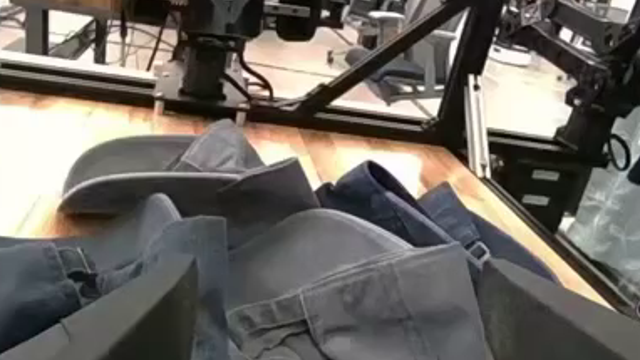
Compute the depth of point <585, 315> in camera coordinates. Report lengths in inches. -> Roughly 3.2 in
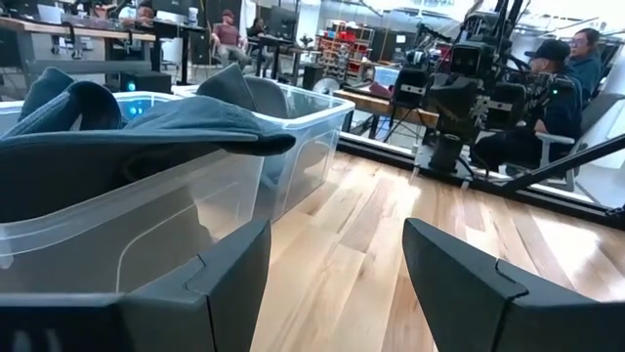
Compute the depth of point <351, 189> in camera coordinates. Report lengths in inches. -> Roughly 24.1 in
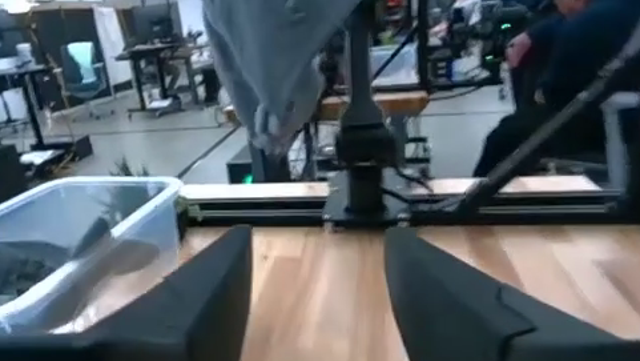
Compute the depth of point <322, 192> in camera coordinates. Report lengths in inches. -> Roughly 32.0 in
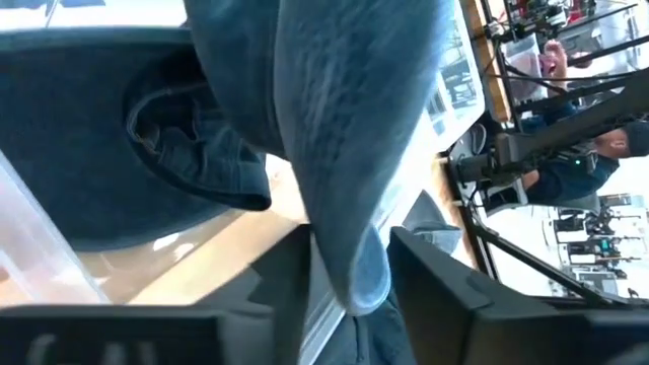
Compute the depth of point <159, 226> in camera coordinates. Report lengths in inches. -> Roughly 8.8 in
